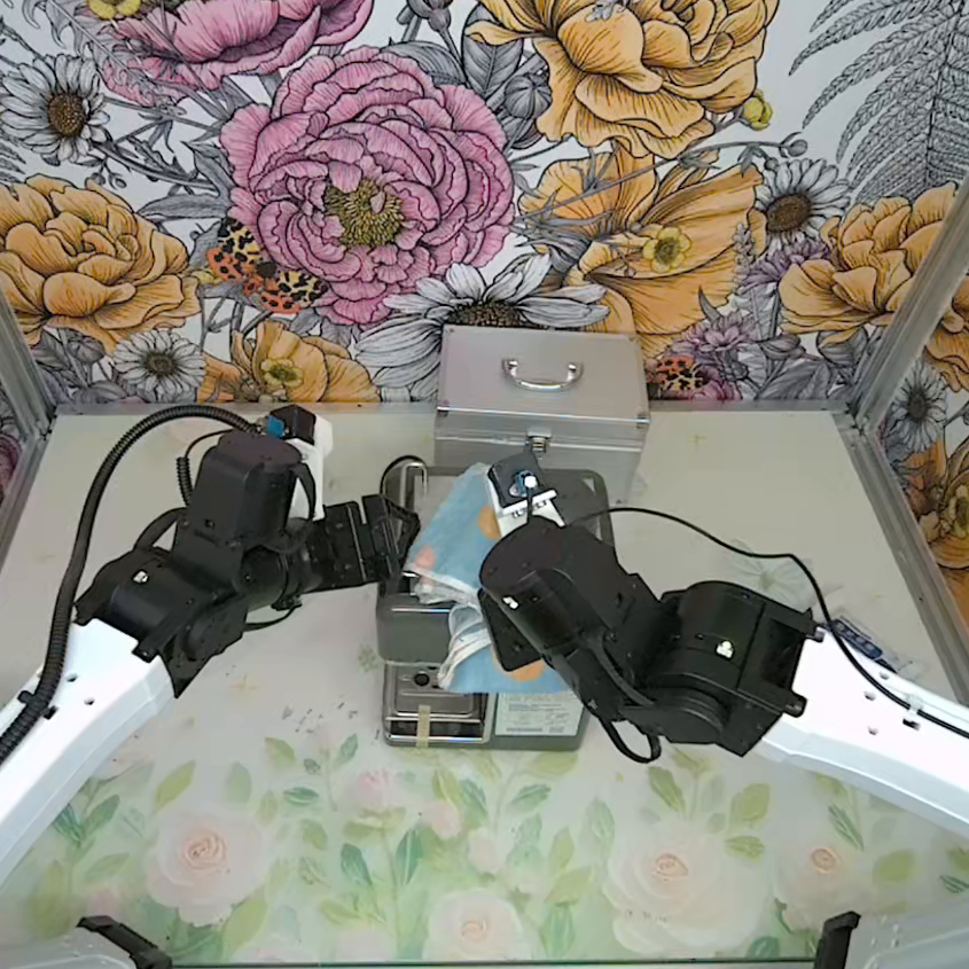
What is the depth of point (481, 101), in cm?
93.9
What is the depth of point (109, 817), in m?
0.88
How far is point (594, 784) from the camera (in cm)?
90.0
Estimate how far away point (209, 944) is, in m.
0.80
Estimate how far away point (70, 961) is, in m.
0.59
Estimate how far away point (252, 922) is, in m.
0.81
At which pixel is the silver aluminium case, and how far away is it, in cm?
(554, 399), 104.3 cm
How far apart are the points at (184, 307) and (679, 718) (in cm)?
89.1
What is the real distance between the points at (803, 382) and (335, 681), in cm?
80.3
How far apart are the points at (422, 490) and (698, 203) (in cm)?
52.3
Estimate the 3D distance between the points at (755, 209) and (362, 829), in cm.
82.8
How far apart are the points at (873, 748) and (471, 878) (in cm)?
50.6
